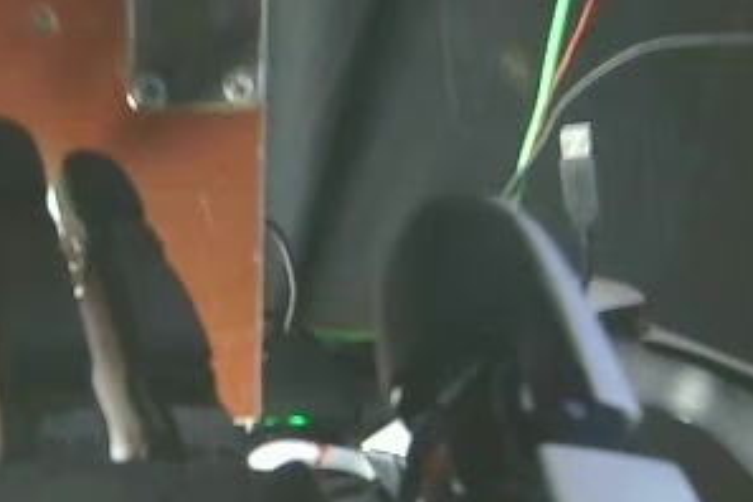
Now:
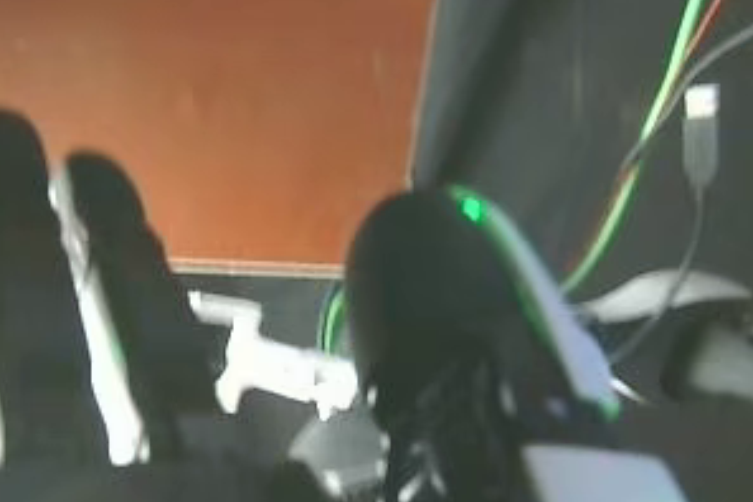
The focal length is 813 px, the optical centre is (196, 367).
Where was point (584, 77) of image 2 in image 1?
[456, 74]
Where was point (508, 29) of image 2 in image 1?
[373, 33]
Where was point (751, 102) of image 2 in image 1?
[624, 79]
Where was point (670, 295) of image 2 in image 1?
hidden
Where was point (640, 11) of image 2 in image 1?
[505, 1]
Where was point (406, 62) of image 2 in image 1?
[238, 200]
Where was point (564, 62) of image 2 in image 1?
[434, 61]
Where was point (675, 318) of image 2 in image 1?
hidden
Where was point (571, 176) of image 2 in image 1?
[455, 173]
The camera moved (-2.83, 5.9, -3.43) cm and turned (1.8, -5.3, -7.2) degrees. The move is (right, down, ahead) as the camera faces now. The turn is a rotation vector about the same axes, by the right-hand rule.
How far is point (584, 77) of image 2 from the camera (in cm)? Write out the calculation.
Match in image 1: (456, 74)
Lens distortion: too large to triangulate
Depth ≈ 67.7 cm
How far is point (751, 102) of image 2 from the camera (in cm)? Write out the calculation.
Match in image 1: (624, 79)
Lens distortion: too large to triangulate
Depth ≈ 71.0 cm
